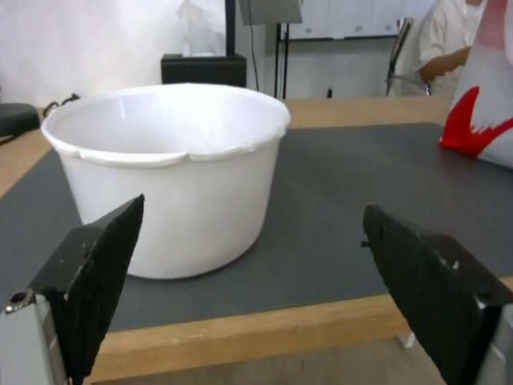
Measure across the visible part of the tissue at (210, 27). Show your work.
Actual span ≈ 10.3 cm
Opposite edges: (182, 28), (226, 27)
Span in pixels = √((226 - 182)² + (28 - 27)²) = 44 px
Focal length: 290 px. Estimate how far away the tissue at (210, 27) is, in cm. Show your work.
Distance = focal length · actual span / span in pixels = 290 · 10.3 / 44 = 67.9 cm
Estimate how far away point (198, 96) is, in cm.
37.2
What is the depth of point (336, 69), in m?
2.99
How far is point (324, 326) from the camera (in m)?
0.23
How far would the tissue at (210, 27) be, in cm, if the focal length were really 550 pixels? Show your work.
Distance = focal length · actual span / span in pixels = 550 · 10.3 / 44 = 128.8 cm
